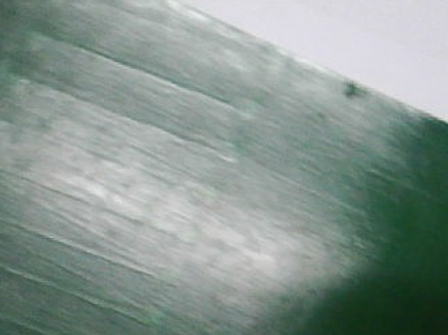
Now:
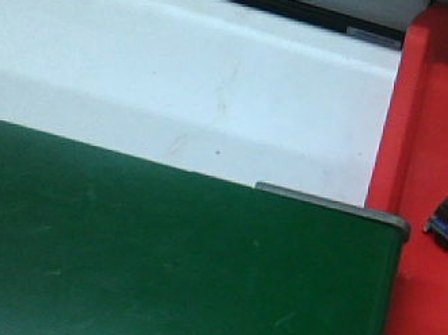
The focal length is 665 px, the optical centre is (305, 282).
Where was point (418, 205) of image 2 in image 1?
out of view
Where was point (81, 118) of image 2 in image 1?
[397, 6]
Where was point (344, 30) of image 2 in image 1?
out of view
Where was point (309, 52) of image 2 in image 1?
out of view
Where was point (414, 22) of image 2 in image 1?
out of view
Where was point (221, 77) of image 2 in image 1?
out of view
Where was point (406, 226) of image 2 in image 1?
out of view
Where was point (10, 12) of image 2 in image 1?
out of view
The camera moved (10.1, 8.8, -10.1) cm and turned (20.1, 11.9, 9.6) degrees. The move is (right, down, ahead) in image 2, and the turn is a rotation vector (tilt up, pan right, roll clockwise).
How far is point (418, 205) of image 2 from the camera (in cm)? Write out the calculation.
In image 1: out of view, so can't triangulate
Depth by eye ≈ 41.0 cm
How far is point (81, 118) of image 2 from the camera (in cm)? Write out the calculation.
In image 1: (397, 6)
Lens distortion: small
Without the rotation = (397, 6) rotated by (-20.1, -11.9, -9.6) degrees = (231, 254)
Shift in x = 231 − 81 = 150 px
Pixels from centre = 231 − 305 = -74 px
Depth = (focal length × move right − pixels from centre × move ahead) / shift = (665 × 10.1 − (-74) × (-10.1)) / 150 = (6716.5 − 747.4) / 150 = 5969.1 / 150 = 39.8 cm
